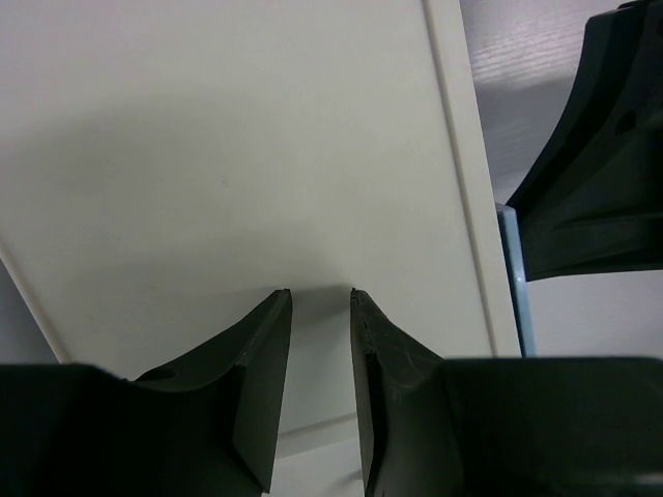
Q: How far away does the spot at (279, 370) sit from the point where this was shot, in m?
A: 0.120
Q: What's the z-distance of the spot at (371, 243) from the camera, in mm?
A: 145
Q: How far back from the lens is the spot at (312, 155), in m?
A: 0.135
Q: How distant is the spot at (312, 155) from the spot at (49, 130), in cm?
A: 8.2
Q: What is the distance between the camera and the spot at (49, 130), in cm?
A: 12.5
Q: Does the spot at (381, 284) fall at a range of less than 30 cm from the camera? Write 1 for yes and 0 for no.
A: 1
